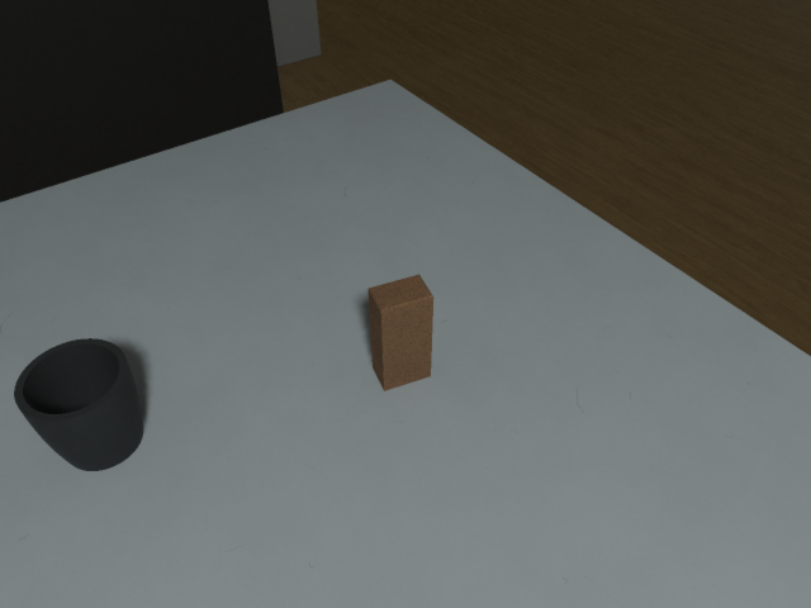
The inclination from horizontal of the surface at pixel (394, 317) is 90 deg.
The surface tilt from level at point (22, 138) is 90 deg.
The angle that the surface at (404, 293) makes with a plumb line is 90 deg.
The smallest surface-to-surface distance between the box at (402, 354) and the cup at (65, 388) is 0.112 metres.
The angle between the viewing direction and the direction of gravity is 46 deg.
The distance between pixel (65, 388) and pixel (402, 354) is 0.160 metres.
